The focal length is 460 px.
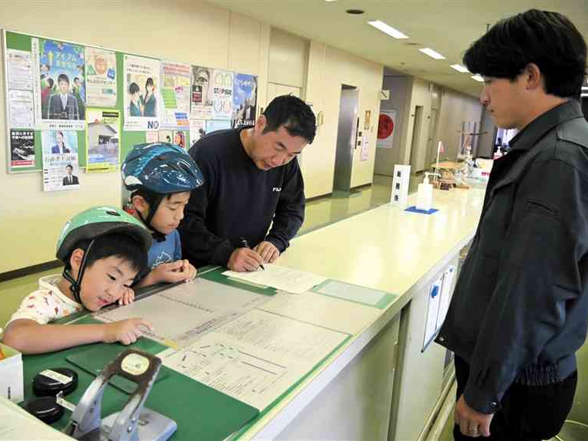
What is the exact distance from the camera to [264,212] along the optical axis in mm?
1940

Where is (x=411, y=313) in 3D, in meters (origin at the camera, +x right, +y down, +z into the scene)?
(0.44, 0.35, 1.72)

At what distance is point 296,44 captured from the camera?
7110mm

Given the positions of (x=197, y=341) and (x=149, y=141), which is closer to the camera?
(x=197, y=341)

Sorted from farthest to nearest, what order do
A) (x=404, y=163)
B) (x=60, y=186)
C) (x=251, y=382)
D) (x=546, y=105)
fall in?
(x=404, y=163)
(x=60, y=186)
(x=546, y=105)
(x=251, y=382)

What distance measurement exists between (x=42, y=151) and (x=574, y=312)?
3.96 metres

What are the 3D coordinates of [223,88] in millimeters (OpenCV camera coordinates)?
(-861, -1622, 5642)

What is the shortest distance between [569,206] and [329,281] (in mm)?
823

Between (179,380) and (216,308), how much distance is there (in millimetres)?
381

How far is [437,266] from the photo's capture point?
1988 mm

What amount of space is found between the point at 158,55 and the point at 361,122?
5620 mm

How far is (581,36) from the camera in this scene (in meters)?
1.07

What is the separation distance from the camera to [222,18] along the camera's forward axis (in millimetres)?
5458

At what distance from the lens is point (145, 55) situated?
4556 mm

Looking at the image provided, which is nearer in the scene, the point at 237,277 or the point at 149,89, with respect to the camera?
the point at 237,277

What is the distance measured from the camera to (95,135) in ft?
13.8

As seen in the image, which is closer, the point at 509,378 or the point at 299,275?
the point at 509,378

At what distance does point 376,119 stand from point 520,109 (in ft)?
31.1

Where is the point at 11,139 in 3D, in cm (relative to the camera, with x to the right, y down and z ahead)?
(-223, -64, 360)

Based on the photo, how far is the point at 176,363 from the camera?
0.99m

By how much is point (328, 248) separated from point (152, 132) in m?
3.31

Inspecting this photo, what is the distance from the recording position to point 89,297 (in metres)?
1.16

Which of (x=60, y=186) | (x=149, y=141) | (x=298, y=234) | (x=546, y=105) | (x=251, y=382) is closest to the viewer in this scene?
(x=251, y=382)
